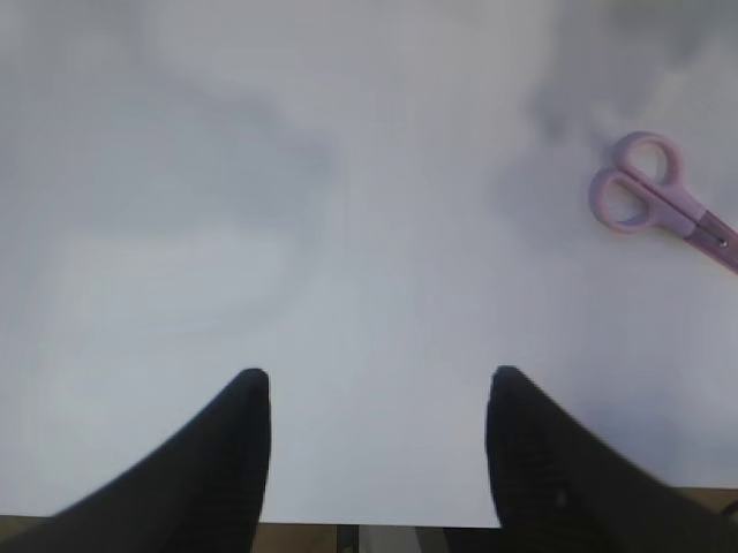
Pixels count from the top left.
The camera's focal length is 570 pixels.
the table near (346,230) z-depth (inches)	11
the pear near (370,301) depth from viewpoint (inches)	Not in this picture
